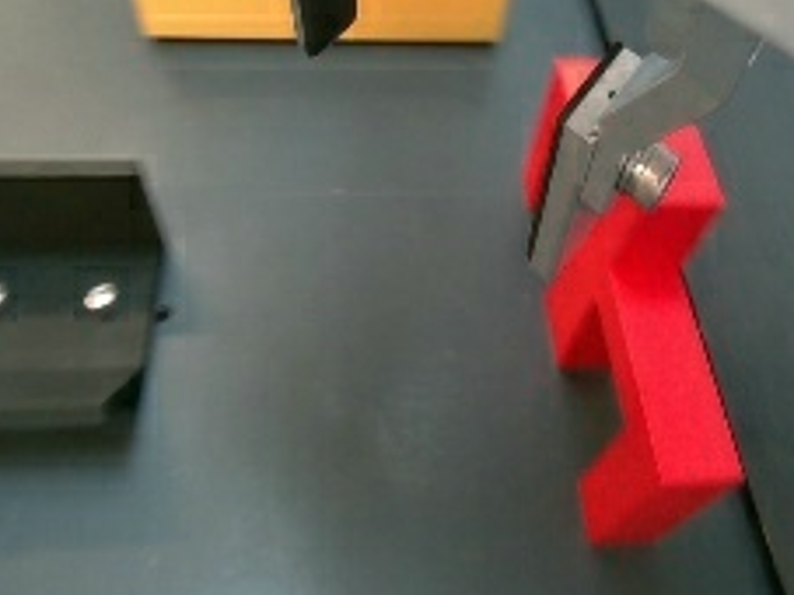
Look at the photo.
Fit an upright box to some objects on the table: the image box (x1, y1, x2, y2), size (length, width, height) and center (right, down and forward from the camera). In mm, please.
red plastic block: [546, 130, 745, 546], [90, 33, 100], [98, 13, 223] mm

